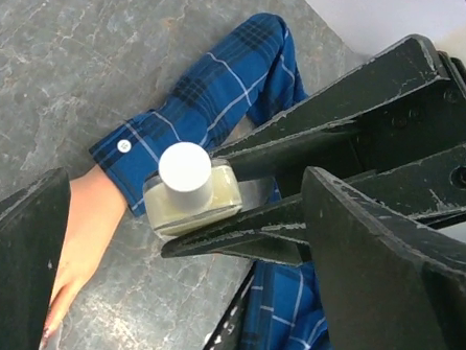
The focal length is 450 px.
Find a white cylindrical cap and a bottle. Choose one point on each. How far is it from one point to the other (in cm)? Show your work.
White cylindrical cap: at (186, 164), depth ≈ 13.6 cm
Bottle: at (192, 190), depth ≈ 13.5 cm
Gap in the image plane ≈ 0.8 cm
Depth gap = 13.6 − 13.5 = 0.1 cm
Total distance = √(gap in the image plane² + depth gap²) = √(0.8² + 0.1²) = 0.8 cm
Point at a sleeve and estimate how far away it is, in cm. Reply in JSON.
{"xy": [241, 83], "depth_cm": 53.5}
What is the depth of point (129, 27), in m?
0.544
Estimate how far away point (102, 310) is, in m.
0.407
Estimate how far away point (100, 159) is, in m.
0.414
